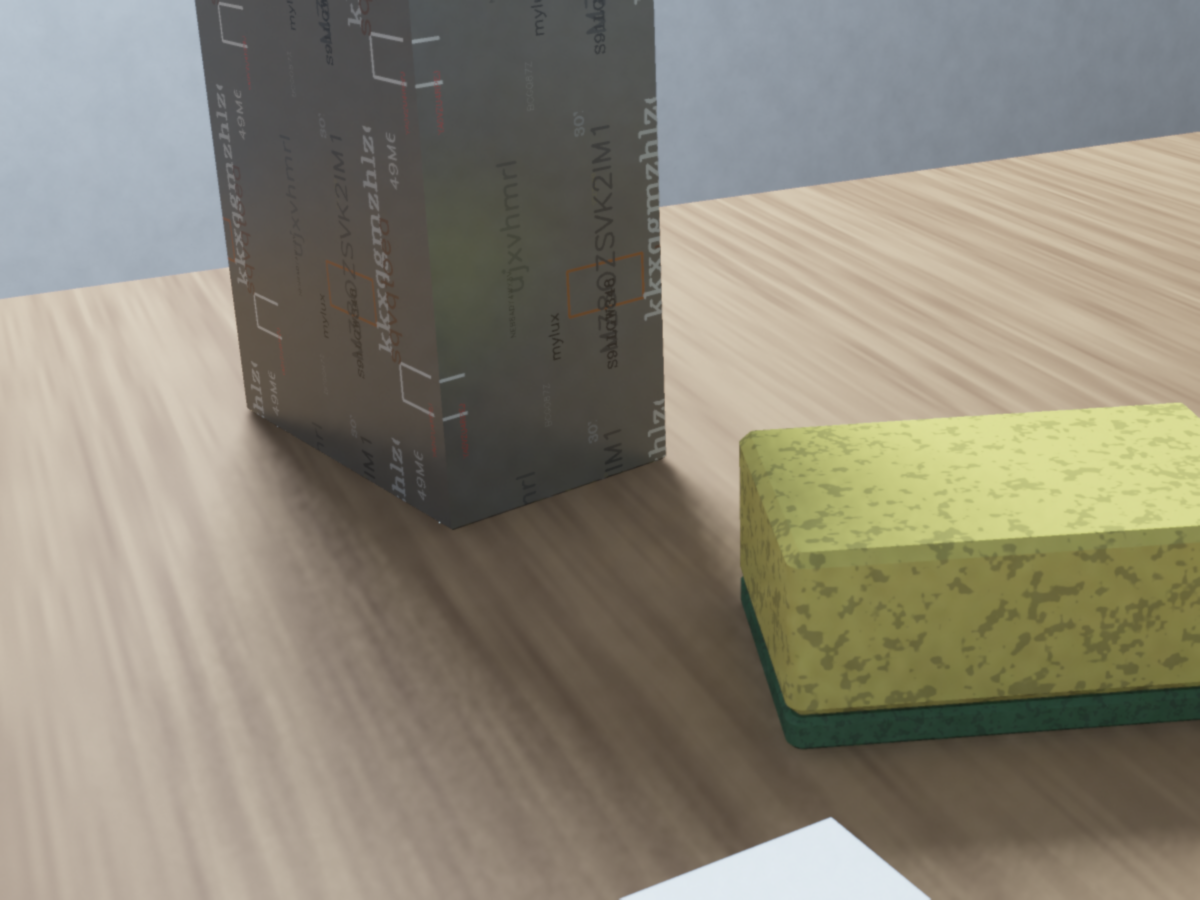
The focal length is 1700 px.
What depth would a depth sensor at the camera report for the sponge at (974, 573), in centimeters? Approx. 26.7 cm.
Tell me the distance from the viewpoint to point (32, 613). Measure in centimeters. Approx. 33.4 cm.
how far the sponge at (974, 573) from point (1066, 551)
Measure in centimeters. Approx. 1.5 cm.
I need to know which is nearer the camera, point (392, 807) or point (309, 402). Point (392, 807).
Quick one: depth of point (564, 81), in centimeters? Approx. 34.5 cm.
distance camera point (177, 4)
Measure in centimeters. Approx. 293.8 cm.
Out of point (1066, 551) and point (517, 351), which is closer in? Point (1066, 551).
